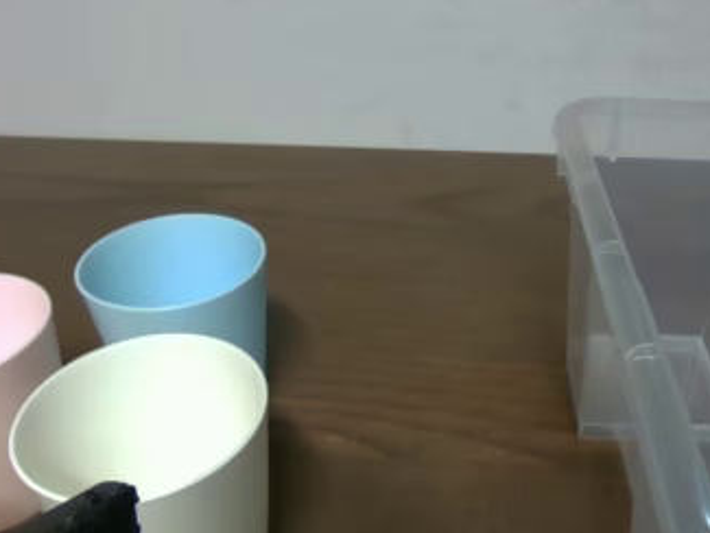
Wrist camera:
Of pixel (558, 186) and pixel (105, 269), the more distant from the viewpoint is pixel (558, 186).
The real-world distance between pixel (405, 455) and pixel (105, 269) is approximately 6 in.
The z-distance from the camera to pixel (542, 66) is 21 in.
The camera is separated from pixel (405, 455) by 13 in.
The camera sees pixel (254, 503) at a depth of 10 in.
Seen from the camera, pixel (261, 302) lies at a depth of 13 in.
